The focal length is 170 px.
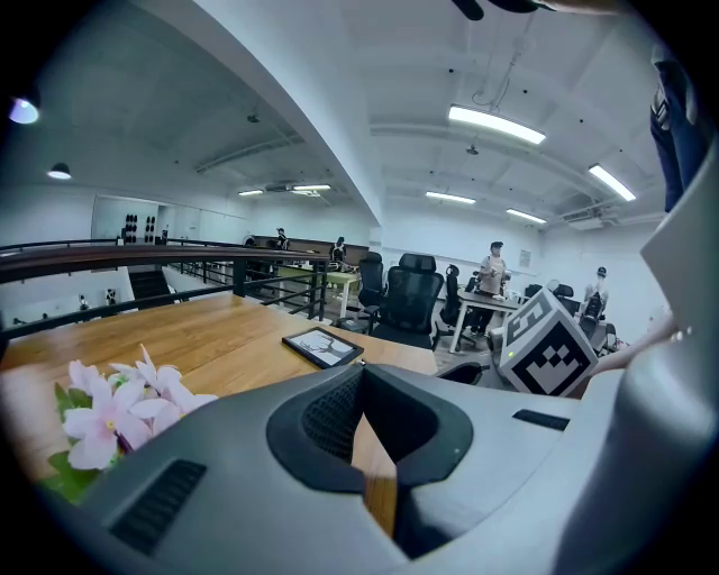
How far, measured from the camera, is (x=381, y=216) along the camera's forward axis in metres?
5.002

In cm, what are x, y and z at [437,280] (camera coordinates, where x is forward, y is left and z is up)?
(150.5, -71.5, 4.5)

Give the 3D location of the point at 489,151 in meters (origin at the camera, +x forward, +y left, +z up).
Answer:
(2.275, -2.460, 2.577)

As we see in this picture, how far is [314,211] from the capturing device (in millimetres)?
5626

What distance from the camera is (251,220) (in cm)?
590.0

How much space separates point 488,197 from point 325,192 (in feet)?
16.640

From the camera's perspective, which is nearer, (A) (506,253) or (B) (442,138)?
(B) (442,138)

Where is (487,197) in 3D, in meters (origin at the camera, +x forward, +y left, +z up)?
(3.839, -3.563, 2.492)

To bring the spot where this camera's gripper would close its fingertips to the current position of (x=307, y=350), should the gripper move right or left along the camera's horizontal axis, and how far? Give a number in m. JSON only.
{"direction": "left", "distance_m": 0.156}

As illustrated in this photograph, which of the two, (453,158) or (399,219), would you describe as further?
(399,219)

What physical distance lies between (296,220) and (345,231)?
77.17 inches

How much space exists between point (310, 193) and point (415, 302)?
4.882 metres

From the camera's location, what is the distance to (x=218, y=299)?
2.279 feet

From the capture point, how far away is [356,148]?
224.0cm

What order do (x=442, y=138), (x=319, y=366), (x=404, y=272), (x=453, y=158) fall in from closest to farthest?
(x=319, y=366) → (x=404, y=272) → (x=442, y=138) → (x=453, y=158)

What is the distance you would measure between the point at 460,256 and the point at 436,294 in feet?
14.038

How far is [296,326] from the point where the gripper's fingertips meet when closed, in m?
0.565

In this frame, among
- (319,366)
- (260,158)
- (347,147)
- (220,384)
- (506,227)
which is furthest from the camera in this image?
(506,227)

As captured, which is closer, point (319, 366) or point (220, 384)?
point (220, 384)

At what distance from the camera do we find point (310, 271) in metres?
2.368

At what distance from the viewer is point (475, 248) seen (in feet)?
15.617

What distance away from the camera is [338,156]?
5.726 ft

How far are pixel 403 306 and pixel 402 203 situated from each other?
4.599 meters

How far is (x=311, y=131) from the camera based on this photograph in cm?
124.2

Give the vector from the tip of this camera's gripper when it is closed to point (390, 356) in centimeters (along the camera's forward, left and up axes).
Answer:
(39.8, -8.5, -17.3)

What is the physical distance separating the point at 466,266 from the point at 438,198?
234.1 cm

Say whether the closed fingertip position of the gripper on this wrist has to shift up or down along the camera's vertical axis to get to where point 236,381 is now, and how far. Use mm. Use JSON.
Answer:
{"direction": "down", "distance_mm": 150}
